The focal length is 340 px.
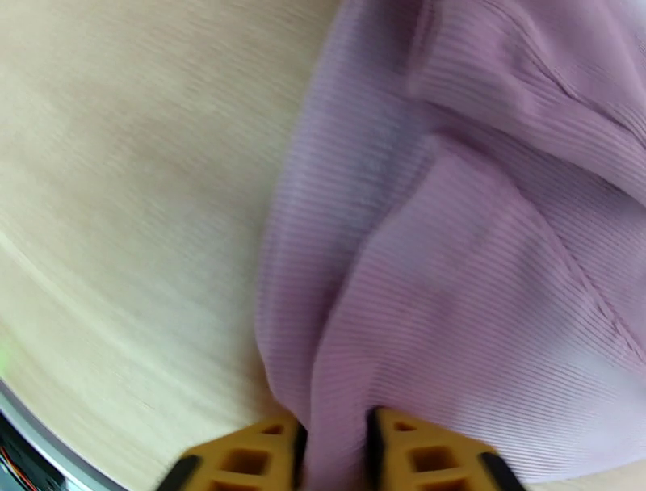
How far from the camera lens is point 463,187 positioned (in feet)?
0.218

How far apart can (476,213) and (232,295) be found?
0.058 metres

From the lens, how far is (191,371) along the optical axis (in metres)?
0.083

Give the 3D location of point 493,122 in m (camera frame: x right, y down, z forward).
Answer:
(0.035, -0.028, 0.063)

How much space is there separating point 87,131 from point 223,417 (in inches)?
3.50

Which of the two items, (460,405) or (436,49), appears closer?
(436,49)

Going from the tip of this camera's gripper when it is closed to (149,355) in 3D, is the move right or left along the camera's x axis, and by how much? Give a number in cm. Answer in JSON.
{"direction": "left", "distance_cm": 5.4}

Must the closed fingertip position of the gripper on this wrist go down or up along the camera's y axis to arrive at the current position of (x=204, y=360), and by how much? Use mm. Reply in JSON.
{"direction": "up", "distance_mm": 21}

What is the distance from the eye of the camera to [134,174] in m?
0.068

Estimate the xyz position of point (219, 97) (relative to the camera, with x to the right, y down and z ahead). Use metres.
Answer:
(-0.024, -0.033, 0.064)

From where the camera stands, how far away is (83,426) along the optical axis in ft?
0.313

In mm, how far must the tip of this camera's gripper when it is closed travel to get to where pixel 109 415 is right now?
85

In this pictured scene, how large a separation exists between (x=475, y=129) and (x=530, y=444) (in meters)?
0.110

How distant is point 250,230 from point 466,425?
83mm

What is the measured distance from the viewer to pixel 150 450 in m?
0.096

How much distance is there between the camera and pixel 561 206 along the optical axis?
0.068 metres

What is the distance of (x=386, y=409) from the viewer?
0.276 feet

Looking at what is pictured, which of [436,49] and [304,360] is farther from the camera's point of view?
[304,360]

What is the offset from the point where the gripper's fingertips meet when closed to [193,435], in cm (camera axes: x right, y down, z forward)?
(-4.8, 1.0, 0.2)

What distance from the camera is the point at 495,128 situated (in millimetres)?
64

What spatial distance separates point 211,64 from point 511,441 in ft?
0.462

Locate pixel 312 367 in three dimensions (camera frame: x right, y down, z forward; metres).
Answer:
(-0.005, 0.026, 0.077)

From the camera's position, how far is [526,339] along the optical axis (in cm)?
7.9

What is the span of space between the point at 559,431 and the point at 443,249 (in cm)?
9.7
